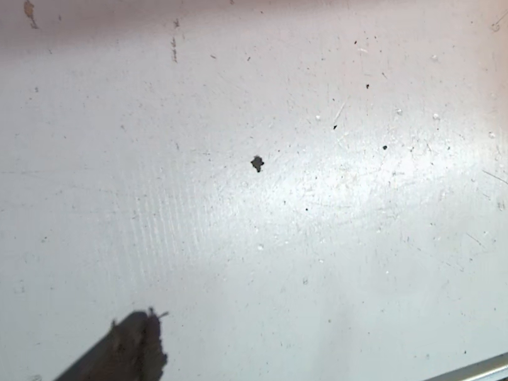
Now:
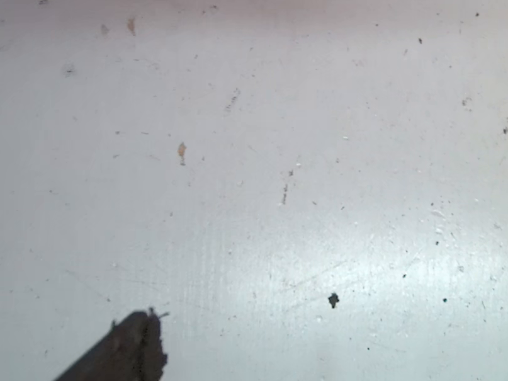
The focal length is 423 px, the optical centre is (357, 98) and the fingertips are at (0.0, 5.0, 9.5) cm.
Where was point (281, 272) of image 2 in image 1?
[190, 141]
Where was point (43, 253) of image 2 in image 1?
out of view
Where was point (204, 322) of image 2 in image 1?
[110, 206]
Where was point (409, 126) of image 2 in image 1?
out of view
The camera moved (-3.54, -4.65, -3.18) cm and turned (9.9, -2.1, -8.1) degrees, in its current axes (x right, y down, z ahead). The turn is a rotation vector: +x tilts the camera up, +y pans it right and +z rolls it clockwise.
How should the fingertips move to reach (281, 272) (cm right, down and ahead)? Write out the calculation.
Match in image 1: (190, 141)
Lens distortion: small
Without the rotation = (190, 141) rotated by (-9.9, 2.1, 8.1) degrees = (194, 192)
Disparity in x = 194 - 281 = -87 px
Pixels from centre = 194 - 357 = -163 px
Depth = (focal length * move right - pixels from centre * move ahead) / disparity = (423 * (-3.54) - (-163) * (-3.18)) / (-87) = (-1497.42 - 518.34) / (-87) = -2015.76 / (-87) = 23.2 cm
Right of the camera ~ -4.2 cm
Down from the camera ~ 9.0 cm
From the fingertips = (right, down, depth) - fingertips = (-4.2, 9.0, 23.2) - (0.0, 5.0, 9.5) = (-4.2, 4.0, 13.7) cm
Between the fingers? no
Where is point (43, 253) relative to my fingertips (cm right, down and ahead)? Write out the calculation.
Match in image 1: out of view, so can't triangulate
Estimated depth ~ 20.6 cm
Right of the camera ~ -15.3 cm
Down from the camera ~ 7.1 cm
From the fingertips = (right, down, depth) - fingertips = (-15.3, 7.1, 20.6) - (0.0, 5.0, 9.5) = (-15.3, 2.1, 11.1) cm
Between the fingers? no
